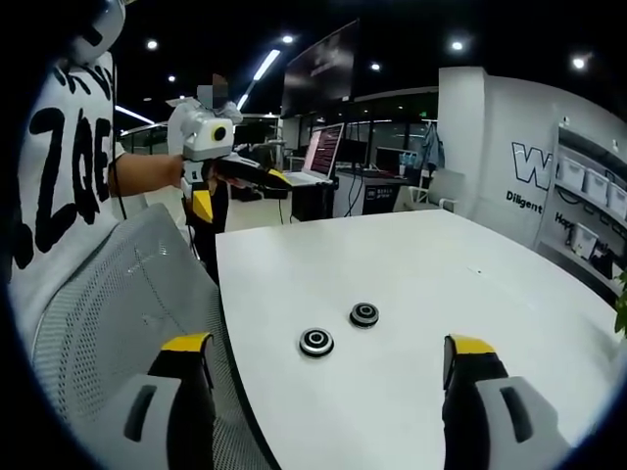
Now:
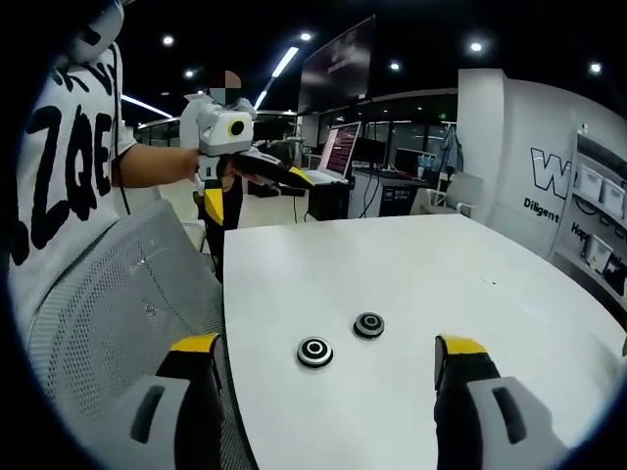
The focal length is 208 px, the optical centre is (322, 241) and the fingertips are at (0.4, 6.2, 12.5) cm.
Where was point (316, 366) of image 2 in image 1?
[318, 355]
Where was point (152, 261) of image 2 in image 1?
[146, 265]
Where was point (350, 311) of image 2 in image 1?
[343, 303]
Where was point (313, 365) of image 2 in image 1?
[316, 354]
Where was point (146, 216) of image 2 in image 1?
[144, 220]
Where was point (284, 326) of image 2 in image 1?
[282, 320]
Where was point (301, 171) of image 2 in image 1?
[282, 174]
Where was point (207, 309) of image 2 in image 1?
[203, 311]
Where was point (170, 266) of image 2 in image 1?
[167, 269]
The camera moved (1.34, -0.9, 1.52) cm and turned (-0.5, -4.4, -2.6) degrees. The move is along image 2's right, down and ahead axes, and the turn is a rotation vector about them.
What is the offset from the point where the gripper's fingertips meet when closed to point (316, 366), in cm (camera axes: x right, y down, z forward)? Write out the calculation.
In image 1: (318, 355)
Lens distortion: too large to triangulate
Estimated depth ~ 21.7 cm
Right of the camera ~ -0.8 cm
Down from the camera ~ 15.0 cm
Offset = (right, down, depth) - fingertips = (-0.8, 15.0, 21.7) - (0.4, 6.2, 12.5) = (-1.2, 8.8, 9.2) cm
Between the fingers? no
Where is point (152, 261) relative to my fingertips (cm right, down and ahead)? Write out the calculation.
In image 1: (146, 265)
Lens distortion: too large to triangulate
Estimated depth ~ 18.4 cm
Right of the camera ~ -20.2 cm
Down from the camera ~ 2.4 cm
Offset = (right, down, depth) - fingertips = (-20.2, 2.4, 18.4) - (0.4, 6.2, 12.5) = (-20.6, -3.8, 5.9) cm
Between the fingers? no
